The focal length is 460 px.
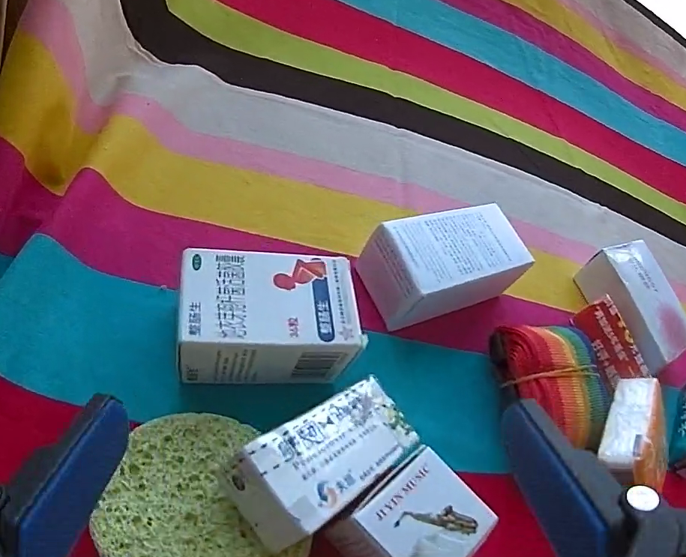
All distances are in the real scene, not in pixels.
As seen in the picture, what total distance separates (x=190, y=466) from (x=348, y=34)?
0.36 meters

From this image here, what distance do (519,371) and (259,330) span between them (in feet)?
0.40

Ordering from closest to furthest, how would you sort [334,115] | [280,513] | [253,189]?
[280,513] → [253,189] → [334,115]

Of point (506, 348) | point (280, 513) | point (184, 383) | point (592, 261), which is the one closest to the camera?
point (280, 513)

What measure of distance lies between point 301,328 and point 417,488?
7.0cm

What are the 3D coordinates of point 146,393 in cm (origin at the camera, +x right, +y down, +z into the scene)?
(-7.9, 4.7, 17.1)

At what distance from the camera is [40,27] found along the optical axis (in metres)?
0.15

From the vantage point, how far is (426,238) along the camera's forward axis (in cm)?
21.4

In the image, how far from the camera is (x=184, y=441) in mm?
150

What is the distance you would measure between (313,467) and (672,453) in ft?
0.84

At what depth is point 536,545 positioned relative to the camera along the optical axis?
0.18 meters

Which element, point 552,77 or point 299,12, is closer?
point 299,12

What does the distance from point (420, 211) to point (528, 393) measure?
0.430 ft

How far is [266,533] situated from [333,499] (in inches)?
0.92

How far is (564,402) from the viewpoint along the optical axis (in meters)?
0.19

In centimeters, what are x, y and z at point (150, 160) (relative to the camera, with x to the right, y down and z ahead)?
(-10.3, -6.4, 22.8)

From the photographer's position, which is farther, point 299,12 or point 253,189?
point 299,12

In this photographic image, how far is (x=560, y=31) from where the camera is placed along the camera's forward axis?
1.505 feet

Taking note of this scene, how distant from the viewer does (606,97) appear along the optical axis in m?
0.47

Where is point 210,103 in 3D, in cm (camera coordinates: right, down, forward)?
(-8.4, -11.2, 27.3)

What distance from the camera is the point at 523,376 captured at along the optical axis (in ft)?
0.66

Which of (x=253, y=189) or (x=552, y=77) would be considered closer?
(x=253, y=189)

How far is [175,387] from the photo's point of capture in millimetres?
176
